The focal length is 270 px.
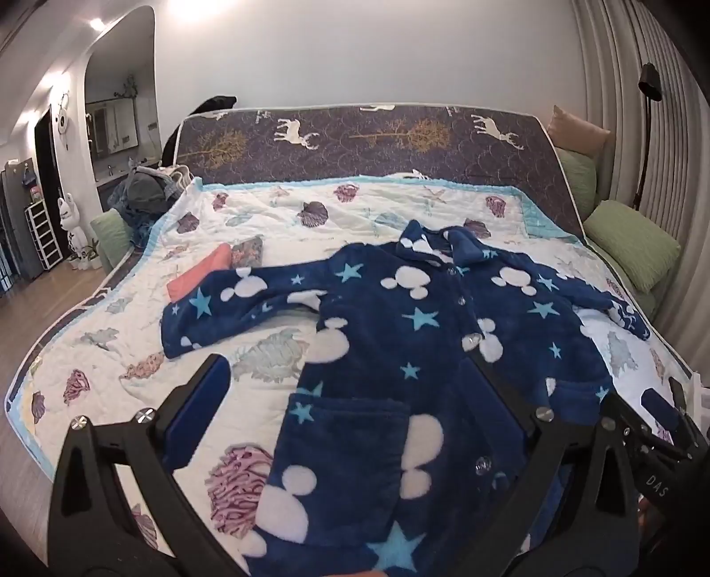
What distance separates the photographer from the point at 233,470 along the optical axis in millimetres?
211

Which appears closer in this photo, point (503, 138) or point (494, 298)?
point (494, 298)

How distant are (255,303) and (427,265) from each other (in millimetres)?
300

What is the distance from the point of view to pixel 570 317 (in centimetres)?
31.1

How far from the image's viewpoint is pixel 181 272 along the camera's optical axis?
0.730 meters

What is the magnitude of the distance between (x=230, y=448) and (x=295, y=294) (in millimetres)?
234

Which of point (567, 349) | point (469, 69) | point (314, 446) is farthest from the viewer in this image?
point (469, 69)

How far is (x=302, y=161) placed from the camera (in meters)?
1.070

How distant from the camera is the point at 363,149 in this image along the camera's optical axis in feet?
3.436

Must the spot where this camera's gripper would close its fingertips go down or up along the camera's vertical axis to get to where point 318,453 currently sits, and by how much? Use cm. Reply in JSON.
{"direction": "down", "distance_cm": 11.0}

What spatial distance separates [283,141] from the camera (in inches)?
43.66

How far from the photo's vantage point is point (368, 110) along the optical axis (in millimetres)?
1105

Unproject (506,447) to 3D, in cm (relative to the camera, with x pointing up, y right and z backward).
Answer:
(-5.1, 5.0, -6.2)

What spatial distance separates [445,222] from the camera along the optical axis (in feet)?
2.695

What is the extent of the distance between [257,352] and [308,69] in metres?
1.390

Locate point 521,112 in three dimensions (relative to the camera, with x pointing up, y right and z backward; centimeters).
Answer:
(90.9, 94.0, -100.9)

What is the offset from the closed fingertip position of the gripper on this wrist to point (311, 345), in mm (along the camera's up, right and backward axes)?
(-41, -41, -193)

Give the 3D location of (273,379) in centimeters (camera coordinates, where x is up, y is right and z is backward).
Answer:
(-11.6, -8.6, -30.5)

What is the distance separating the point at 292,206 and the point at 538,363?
33.85 inches

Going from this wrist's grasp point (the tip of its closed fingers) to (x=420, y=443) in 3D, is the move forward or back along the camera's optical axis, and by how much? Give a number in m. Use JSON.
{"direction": "forward", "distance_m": 0.074}

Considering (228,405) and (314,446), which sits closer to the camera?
(314,446)

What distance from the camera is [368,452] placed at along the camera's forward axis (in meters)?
0.199

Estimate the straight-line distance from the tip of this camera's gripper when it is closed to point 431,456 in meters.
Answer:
0.149

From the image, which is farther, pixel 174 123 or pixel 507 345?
pixel 174 123

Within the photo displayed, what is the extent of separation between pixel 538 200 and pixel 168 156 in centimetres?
178.5

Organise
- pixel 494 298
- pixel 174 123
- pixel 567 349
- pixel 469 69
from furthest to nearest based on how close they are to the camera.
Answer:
pixel 174 123, pixel 469 69, pixel 494 298, pixel 567 349

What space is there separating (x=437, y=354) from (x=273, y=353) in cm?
20.8
